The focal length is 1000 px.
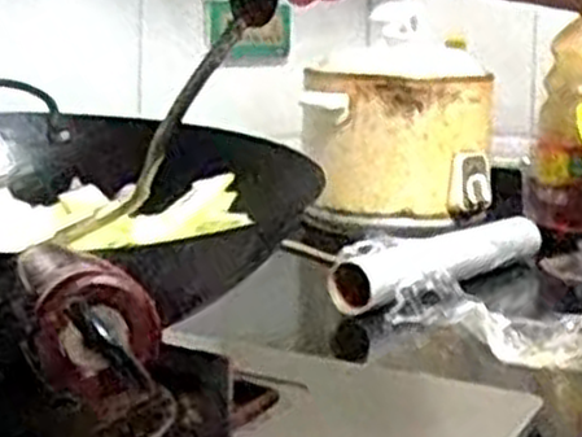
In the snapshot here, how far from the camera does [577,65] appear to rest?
1162 mm

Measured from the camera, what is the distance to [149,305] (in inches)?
10.17

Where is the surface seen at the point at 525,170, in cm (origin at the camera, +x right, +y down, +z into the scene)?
(31.2, -6.5, 132.7)

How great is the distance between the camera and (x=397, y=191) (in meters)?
1.14

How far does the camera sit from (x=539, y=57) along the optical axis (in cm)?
141.8

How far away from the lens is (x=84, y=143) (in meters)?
0.76

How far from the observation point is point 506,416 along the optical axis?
59.7cm

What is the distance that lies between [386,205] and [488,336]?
38.4 centimetres

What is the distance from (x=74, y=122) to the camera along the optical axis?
2.526 ft

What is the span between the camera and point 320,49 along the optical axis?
49.79 inches

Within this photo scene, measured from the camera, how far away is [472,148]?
3.808 ft

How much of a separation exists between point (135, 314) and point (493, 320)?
56.1cm

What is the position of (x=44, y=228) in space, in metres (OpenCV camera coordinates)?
(-0.178, 0.006, 0.738)

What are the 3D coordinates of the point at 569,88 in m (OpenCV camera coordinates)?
(0.330, -0.153, 1.169)
